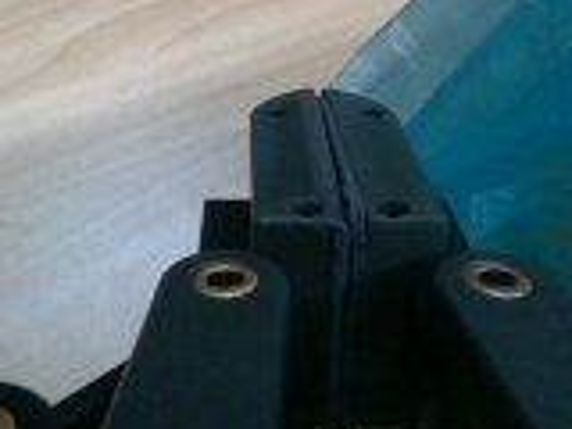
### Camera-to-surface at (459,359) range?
0.071 m

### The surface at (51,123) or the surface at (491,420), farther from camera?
The surface at (51,123)

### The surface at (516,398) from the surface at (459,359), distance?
0.009 m

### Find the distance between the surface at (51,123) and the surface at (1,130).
0.018 m

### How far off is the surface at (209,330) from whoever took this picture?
0.069 m

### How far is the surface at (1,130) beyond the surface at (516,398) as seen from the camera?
0.196 m

